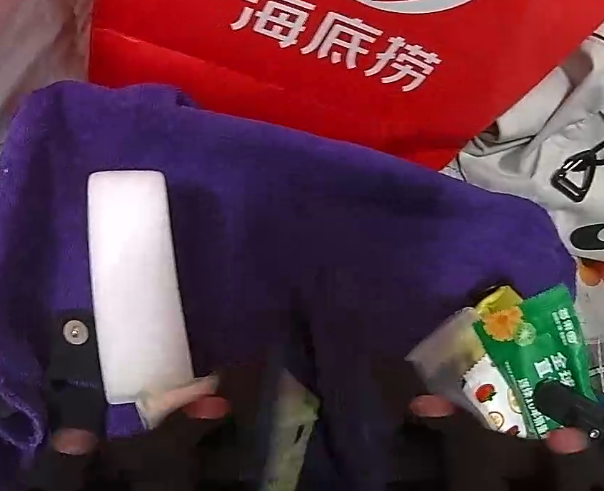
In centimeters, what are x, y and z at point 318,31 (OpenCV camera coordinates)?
(0.7, -9.2, 17.3)

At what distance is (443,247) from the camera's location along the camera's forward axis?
0.890ft

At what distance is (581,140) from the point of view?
254 mm

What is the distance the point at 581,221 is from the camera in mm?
294

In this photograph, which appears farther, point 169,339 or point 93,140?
point 93,140

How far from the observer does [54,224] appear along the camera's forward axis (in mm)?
167

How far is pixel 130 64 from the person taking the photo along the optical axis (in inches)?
7.46

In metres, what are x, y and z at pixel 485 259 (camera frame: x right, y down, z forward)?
(0.123, 0.011, 0.278)

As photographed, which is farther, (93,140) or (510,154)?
(510,154)

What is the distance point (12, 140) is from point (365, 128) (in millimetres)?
175

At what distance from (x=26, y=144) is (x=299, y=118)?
0.443ft

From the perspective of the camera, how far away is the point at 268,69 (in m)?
0.194

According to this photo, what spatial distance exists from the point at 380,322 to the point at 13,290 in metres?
0.178

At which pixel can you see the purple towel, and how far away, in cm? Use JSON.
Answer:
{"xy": [325, 230], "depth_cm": 23.9}

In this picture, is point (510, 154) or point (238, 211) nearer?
point (238, 211)

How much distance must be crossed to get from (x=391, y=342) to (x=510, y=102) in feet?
0.481

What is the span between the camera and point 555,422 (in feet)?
0.626

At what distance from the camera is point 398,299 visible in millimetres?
243

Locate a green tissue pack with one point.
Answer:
(282, 459)
